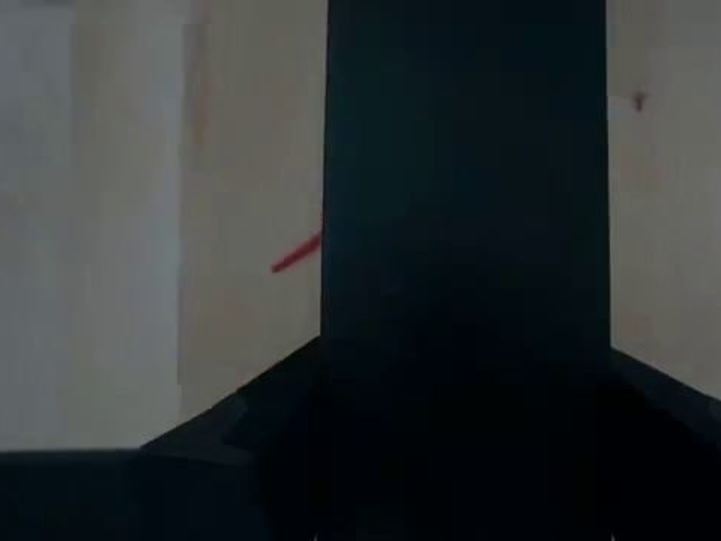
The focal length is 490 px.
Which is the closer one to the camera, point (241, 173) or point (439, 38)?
point (439, 38)

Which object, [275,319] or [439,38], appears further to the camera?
[275,319]

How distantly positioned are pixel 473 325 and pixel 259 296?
102mm

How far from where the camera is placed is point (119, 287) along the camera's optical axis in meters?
0.180

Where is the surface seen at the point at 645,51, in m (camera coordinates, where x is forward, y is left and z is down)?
(0.147, -0.091, -0.070)

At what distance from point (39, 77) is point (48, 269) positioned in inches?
2.93

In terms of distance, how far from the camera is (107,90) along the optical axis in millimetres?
190

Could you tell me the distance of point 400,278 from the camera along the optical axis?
0.082 meters

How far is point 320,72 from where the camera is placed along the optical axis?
171mm

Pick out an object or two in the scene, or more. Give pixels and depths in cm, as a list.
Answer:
- strip (298,253): 16.6 cm

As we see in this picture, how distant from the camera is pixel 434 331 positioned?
81 mm

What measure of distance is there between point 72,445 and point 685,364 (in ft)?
0.663

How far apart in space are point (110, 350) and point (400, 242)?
137mm

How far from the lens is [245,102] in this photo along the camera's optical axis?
0.176m

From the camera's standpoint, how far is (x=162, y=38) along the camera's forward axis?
0.187 meters

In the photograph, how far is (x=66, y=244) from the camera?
0.612 ft

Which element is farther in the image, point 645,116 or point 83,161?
point 83,161

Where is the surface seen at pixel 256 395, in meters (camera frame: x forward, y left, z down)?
(0.078, 0.016, 0.020)
